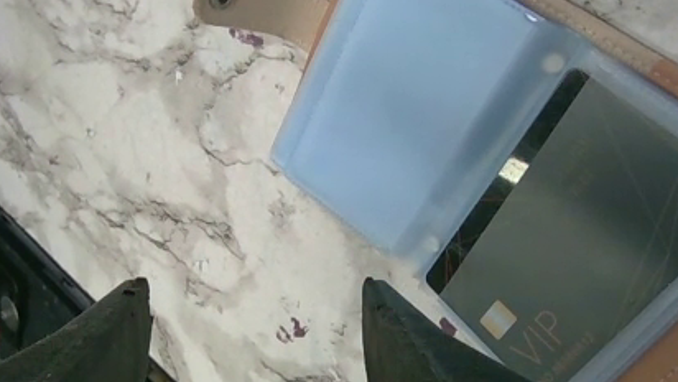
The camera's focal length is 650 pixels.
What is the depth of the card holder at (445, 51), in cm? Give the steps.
Physical span: about 9.5 cm
Opposite edges: (416, 265), (576, 7)
Apparent span = sqrt((576 - 416)^2 + (265 - 7)^2) = 304 px
Depth = focal length * physical span / apparent span = 650 * 9.5 / 304 = 20.3 cm
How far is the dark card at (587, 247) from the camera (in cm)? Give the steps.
Physical span: about 5.3 cm
Opposite edges: (494, 182), (655, 295)
Apparent span = sqrt((655 - 494)^2 + (295 - 182)^2) = 197 px
Depth = focal length * physical span / apparent span = 650 * 5.3 / 197 = 17.5 cm
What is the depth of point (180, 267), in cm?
34.5
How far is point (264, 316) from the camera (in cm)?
30.6
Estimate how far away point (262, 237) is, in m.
0.294
